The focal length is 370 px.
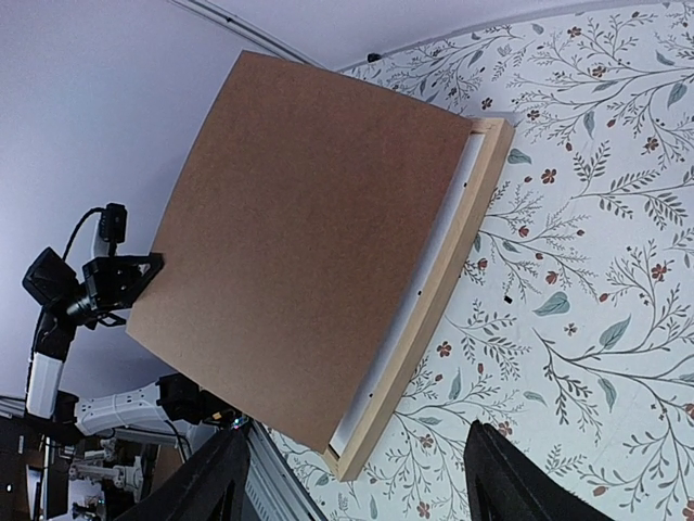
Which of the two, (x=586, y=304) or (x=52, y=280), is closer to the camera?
(x=586, y=304)

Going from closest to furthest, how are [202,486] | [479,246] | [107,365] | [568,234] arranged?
[202,486] → [568,234] → [479,246] → [107,365]

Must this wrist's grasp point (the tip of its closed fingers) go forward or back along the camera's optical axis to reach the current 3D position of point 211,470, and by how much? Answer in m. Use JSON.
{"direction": "back", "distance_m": 0.021}

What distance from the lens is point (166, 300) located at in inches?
16.25

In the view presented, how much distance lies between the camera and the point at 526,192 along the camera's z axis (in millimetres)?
332

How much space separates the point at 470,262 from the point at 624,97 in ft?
0.77

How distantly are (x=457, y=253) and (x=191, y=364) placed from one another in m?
0.33

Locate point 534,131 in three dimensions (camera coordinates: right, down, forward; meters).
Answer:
(0.194, -0.133, 0.339)

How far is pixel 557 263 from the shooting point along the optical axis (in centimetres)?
28.8

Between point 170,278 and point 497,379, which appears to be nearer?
point 497,379

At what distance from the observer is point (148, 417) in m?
0.57

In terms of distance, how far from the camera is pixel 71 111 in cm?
57.3

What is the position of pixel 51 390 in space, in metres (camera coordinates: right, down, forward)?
(-0.496, 0.219, 0.450)

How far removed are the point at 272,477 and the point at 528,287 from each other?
1.577 feet

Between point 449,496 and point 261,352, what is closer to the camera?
point 449,496

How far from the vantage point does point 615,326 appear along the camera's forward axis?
9.13 inches

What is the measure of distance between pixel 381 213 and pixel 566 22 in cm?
33.2

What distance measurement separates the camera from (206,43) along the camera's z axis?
697mm

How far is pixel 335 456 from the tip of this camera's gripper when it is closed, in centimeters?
35.7

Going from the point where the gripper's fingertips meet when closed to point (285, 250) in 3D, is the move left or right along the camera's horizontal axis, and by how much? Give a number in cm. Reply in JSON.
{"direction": "left", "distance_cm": 6.9}

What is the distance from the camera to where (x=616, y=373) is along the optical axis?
22.0cm

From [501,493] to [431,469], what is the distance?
0.30 meters

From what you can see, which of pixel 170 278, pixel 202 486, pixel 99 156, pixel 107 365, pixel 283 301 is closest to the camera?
pixel 202 486

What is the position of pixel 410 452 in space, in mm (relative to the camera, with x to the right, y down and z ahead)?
(64, 201, 345)

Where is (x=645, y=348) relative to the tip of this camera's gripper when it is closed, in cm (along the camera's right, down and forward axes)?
(21.8, 1.4, 11.3)

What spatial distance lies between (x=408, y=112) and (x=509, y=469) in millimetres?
372

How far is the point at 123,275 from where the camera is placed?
1.361 feet
